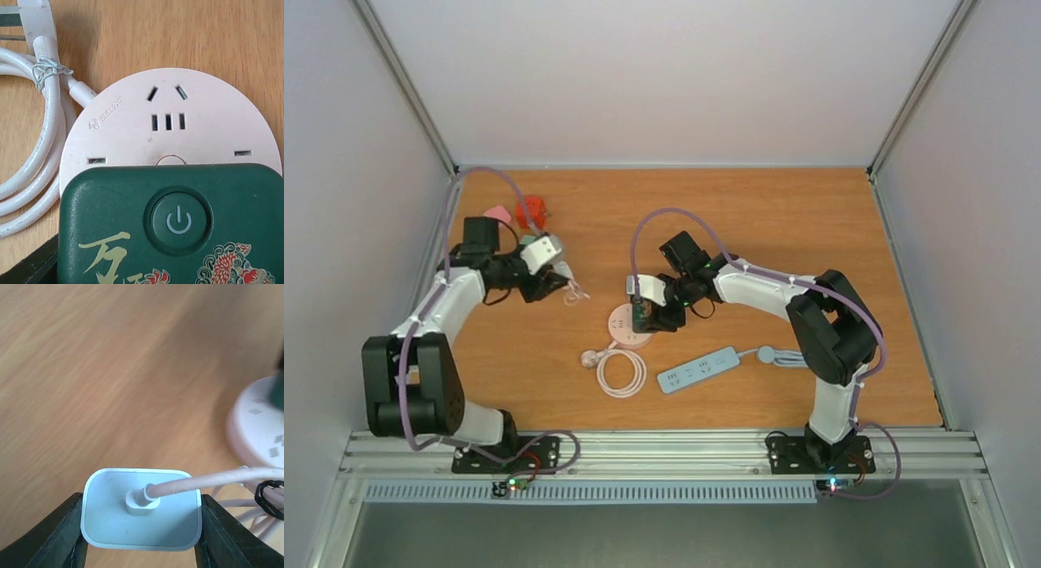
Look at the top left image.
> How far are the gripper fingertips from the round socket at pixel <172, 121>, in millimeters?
roughly 53 millimeters
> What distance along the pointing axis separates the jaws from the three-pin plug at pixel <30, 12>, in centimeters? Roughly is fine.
I'd say 8 centimeters.
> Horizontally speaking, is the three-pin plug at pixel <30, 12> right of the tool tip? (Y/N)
N
